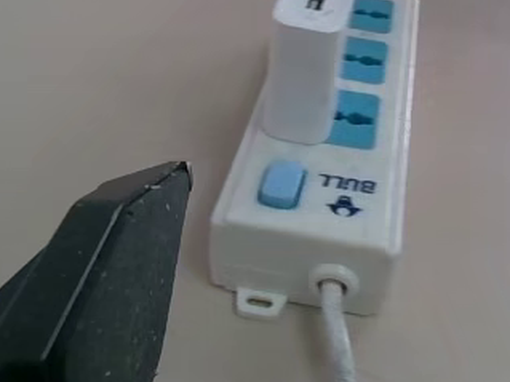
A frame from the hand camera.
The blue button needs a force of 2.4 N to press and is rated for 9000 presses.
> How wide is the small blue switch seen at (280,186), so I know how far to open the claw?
About 1.4cm.
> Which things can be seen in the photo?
There is a white power strip with blue sockets and a blue button, a white adapter plugged into it, a white cord, and a dark gripper finger.
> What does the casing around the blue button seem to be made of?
It seems to be made of hard plastic.
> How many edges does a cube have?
A cube has twelve edges.
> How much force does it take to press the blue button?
It takes 2.4 N to press the blue button.
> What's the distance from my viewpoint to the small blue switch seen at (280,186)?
About 20.2cm.
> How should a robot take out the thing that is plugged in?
It should grip the body firmly by its sides and pull it straight out while something holds the base still.
